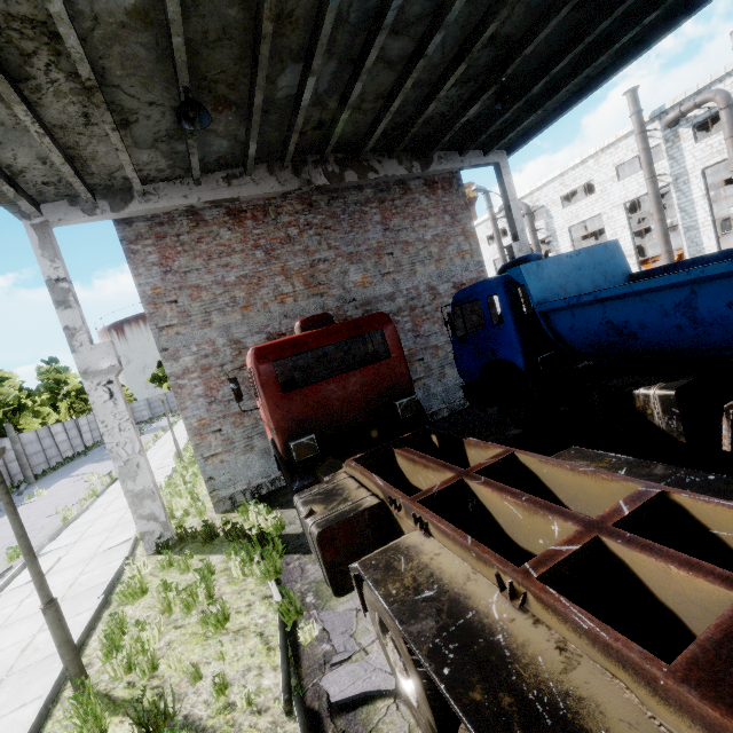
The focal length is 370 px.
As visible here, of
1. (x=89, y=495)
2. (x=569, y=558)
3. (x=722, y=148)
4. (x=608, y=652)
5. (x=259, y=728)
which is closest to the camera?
(x=608, y=652)

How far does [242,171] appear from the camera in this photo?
930cm

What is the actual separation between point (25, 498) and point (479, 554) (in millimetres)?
26553

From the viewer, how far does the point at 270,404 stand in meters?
6.37

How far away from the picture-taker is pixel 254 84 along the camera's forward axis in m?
6.45

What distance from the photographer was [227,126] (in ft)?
25.1

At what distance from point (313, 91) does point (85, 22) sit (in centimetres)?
403

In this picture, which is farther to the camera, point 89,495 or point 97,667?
point 89,495

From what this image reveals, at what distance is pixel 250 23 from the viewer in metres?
5.55

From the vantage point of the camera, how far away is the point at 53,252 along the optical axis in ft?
25.8

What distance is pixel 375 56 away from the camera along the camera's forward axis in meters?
6.81

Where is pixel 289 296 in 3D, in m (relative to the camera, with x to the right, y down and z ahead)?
(-2.20, -2.00, 10.41)

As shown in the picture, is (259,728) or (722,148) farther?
(722,148)

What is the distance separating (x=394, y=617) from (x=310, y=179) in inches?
402

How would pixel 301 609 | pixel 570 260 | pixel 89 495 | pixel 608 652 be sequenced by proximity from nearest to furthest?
pixel 608 652
pixel 301 609
pixel 570 260
pixel 89 495

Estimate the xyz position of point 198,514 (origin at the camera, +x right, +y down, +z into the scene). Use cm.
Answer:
(-442, 391, 966)

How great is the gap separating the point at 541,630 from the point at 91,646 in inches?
272

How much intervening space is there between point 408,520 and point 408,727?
1.66 m

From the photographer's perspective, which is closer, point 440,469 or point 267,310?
point 440,469

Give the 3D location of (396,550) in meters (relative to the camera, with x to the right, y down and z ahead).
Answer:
(0.27, 1.64, 3.27)

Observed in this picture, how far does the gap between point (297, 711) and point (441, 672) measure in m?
2.38

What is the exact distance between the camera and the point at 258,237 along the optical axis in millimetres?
10141

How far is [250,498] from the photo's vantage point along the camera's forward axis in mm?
9539
